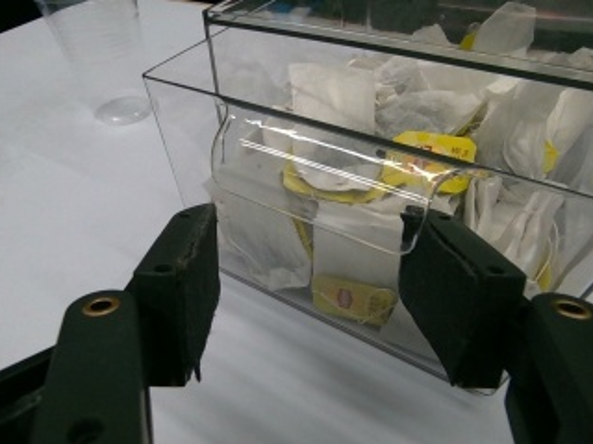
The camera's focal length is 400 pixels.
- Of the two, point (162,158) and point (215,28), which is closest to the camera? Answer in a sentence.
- That would be point (215,28).
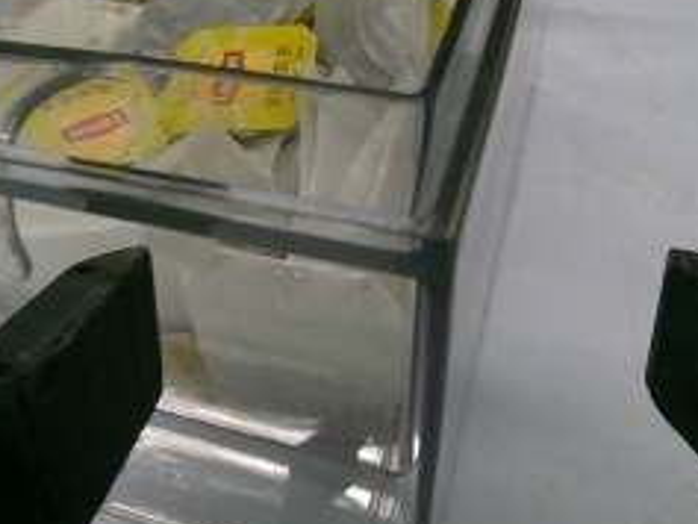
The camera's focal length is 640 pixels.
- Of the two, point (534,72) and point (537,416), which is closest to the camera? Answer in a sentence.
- That would be point (537,416).
